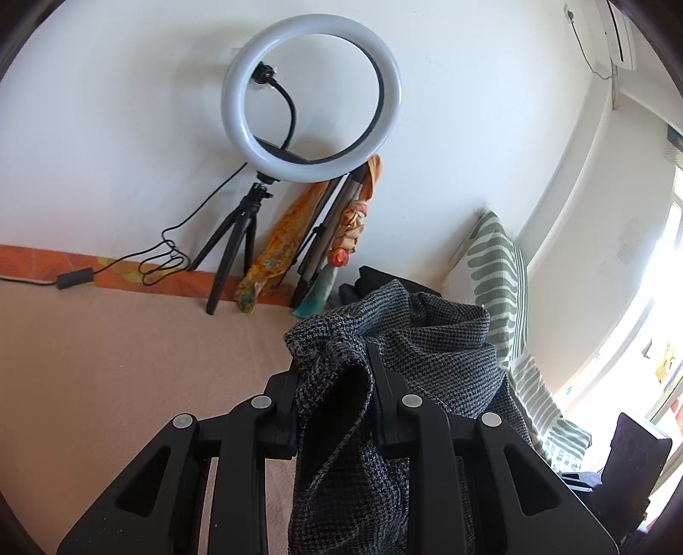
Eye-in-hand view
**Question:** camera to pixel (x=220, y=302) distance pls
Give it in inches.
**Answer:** Approximately 16 inches.

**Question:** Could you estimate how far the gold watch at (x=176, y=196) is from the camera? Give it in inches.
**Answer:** I don't see the gold watch anywhere in the frame.

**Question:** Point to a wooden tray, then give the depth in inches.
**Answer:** I can't spot any wooden tray.

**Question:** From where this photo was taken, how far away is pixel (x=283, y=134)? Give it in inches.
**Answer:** Maybe 14 inches.

